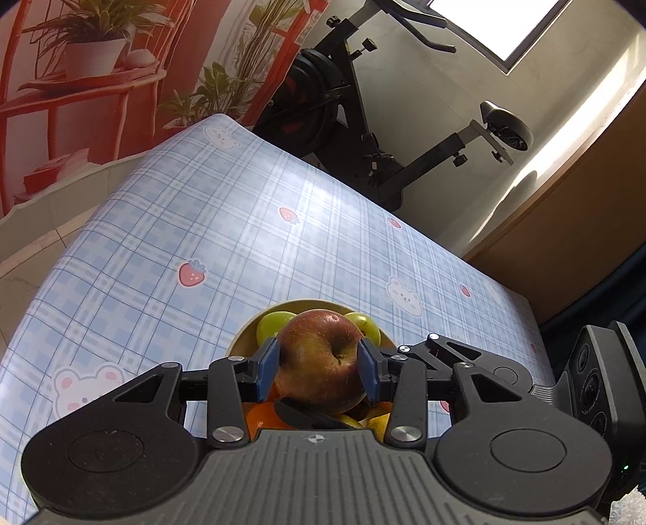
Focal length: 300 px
Depth-wise, the exercise bike near (363, 121) exceeds the table near (162, 226) by 0.716 metres.
The point at (475, 274) sits 0.574 metres from the camera.
In this image, the depth of the point at (514, 255) is roughly 0.666 metres.
